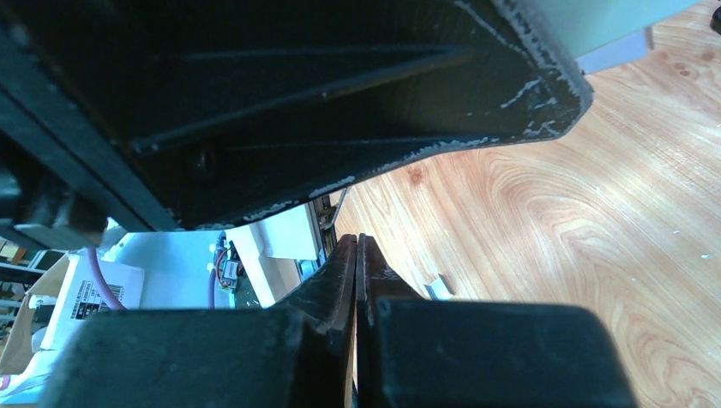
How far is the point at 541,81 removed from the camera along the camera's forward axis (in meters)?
0.061

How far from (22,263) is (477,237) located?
14.894ft

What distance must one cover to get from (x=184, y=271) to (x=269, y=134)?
50.2cm

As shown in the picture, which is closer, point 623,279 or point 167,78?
point 167,78

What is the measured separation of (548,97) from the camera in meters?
0.065

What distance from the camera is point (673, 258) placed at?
0.171 meters

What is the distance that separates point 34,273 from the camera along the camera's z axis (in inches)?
136.36

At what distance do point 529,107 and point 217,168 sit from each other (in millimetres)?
57

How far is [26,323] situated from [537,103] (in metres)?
0.845

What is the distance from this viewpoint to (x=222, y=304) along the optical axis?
401 mm

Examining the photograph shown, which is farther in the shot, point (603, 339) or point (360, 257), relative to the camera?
point (360, 257)

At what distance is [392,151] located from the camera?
0.231ft

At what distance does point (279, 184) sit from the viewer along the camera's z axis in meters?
0.067

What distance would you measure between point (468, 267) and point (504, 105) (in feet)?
0.606

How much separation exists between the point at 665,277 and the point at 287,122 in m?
0.193

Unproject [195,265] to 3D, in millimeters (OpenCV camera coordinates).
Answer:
(-221, 82, 487)

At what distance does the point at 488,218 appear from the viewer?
0.783 feet

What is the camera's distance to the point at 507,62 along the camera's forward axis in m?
0.057

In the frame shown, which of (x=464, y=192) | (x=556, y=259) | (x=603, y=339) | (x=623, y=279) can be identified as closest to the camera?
(x=603, y=339)

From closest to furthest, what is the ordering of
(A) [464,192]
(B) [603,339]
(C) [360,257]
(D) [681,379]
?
(B) [603,339] → (C) [360,257] → (D) [681,379] → (A) [464,192]

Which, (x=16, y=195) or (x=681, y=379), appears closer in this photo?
(x=16, y=195)

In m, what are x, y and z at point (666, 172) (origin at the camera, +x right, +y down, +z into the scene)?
(0.153, -0.016, 0.184)

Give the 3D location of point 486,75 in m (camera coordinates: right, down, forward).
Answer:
(0.020, -0.021, 0.059)
